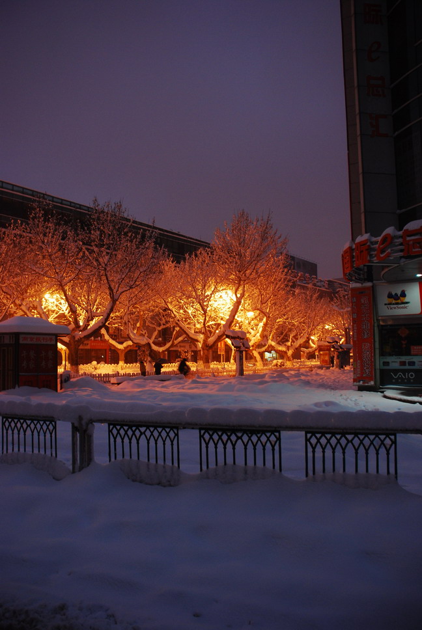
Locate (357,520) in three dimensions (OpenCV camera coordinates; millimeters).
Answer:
(1608, 2249, 4855)

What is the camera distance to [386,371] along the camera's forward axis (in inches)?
784

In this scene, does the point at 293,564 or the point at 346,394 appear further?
the point at 346,394

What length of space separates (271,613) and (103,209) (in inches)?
1146

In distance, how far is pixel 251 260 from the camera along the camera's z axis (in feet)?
108

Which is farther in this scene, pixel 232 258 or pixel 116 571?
pixel 232 258

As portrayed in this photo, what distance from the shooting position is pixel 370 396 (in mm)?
18188

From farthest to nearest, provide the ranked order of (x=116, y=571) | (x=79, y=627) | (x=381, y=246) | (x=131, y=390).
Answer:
(x=131, y=390)
(x=381, y=246)
(x=116, y=571)
(x=79, y=627)

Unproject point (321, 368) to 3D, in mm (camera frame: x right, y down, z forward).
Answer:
(11363, 5464, 45656)

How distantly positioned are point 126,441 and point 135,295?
82.1 feet

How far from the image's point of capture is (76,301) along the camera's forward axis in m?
31.8

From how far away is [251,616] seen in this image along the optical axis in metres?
3.40

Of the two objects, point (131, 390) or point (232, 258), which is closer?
point (131, 390)

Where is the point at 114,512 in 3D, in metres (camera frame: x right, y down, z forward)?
(-1.18, 2.41, 5.41)

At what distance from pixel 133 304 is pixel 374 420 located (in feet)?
101

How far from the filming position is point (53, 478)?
662 cm

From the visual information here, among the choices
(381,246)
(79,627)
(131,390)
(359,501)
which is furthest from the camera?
(131,390)

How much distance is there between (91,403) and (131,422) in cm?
195

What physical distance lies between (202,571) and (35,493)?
3.01 metres

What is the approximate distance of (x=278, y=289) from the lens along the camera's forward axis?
128 ft

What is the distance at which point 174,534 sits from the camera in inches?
191

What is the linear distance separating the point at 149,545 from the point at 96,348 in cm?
5561

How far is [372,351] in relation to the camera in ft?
65.8
